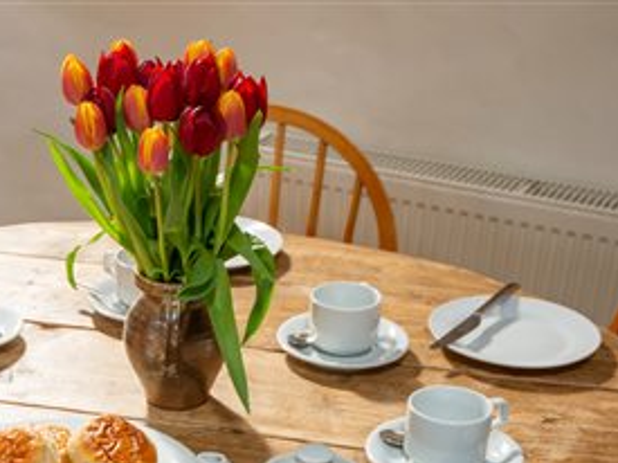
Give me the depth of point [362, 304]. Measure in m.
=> 1.96
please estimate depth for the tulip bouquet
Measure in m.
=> 1.67
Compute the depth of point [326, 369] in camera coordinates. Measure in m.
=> 1.93
